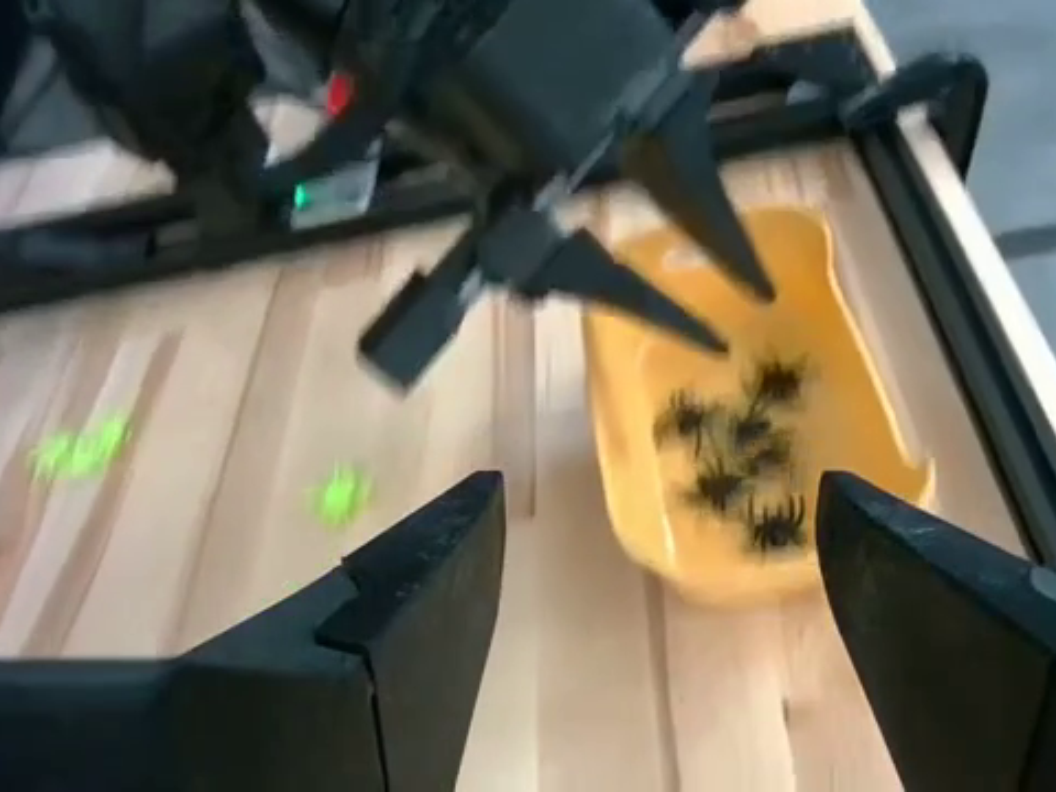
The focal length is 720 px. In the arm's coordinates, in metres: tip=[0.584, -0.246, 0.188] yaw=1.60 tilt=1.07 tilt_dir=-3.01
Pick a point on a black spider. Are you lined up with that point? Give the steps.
Black spider: pixel (777, 377)
Going straight down, the gripper lands at: (738, 769)
Offset right in the picture ≈ 0.034 m
Offset up in the picture ≈ 0.151 m
Picture right, in the arm's axes = (cos(yaw), sin(yaw)) = (cos(1.60), sin(1.60)) = (-0.029, 1.000)
Picture up, in the arm's axes = (-sin(yaw), cos(yaw)) = (-1.000, -0.029)
Move = offset right × picture right + offset up × picture up = 0.034 × (-0.029, 1.000) + 0.151 × (-1.000, -0.029) = (-0.152, 0.030) m
Goal = tip + move = (0.584, -0.246) + (-0.152, 0.030) = (0.432, -0.216) m
Length of the move = √((-0.152)² + 0.030²) = 0.155 m
Lined up (within 0.02 m)? 0.155 ≥ 0.02, so no
